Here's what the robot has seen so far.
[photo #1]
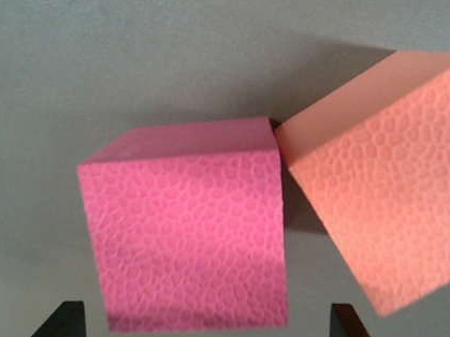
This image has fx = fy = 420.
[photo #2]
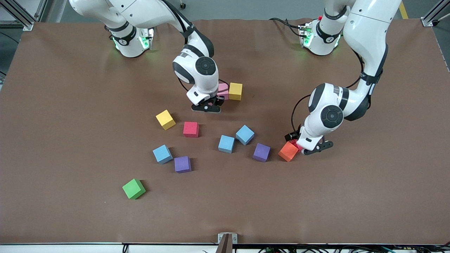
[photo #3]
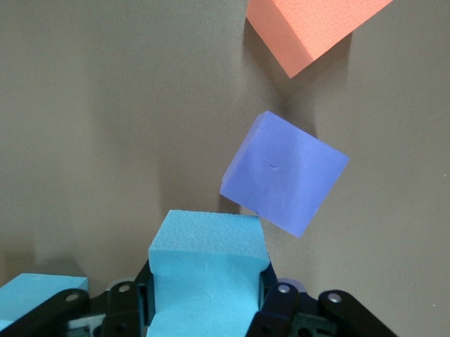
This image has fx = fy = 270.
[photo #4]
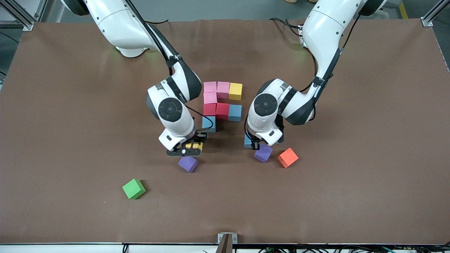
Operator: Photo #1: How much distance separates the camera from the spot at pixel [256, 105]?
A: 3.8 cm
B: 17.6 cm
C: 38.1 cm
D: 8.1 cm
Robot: B
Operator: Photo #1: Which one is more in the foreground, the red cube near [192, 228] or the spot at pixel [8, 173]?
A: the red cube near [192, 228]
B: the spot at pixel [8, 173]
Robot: A
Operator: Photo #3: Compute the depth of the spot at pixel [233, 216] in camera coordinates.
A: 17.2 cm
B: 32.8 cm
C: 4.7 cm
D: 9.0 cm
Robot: A
